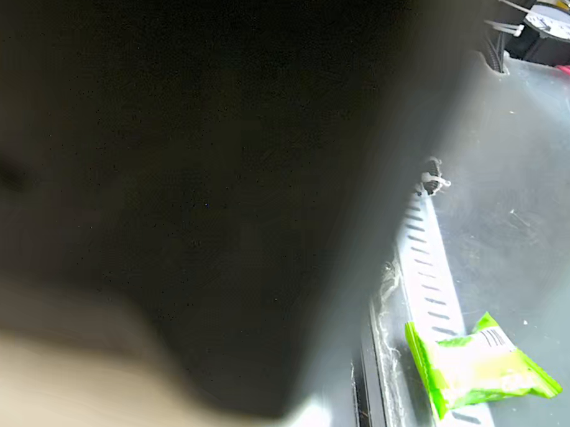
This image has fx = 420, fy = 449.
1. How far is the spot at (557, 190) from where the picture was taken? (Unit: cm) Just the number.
50.0
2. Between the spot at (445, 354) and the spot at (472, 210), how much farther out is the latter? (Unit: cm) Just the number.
13.6
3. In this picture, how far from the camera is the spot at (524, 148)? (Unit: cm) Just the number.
53.8
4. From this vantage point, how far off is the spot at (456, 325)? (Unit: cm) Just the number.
35.3
